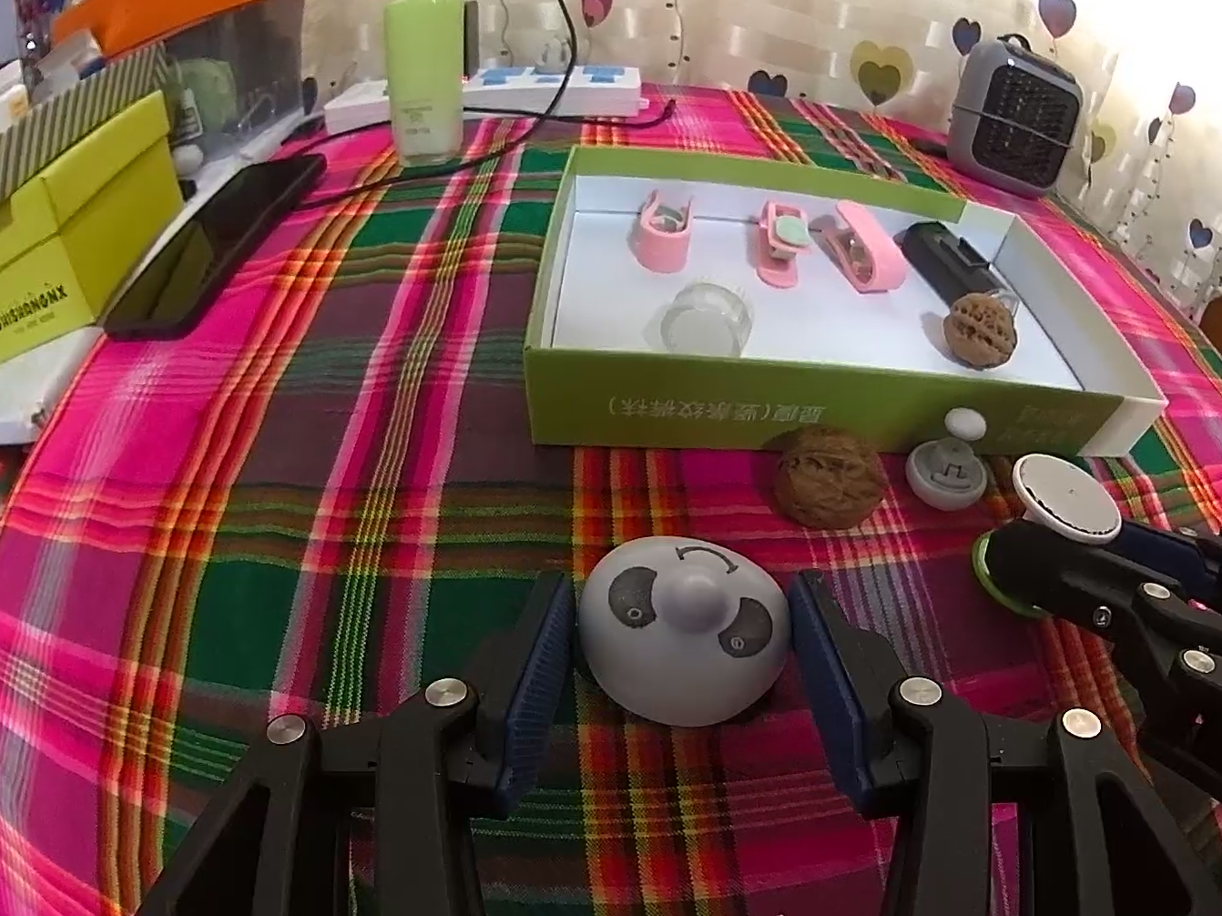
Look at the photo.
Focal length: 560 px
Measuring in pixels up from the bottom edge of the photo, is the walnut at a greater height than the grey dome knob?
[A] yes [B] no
A
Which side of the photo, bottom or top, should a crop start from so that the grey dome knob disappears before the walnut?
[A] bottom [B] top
A
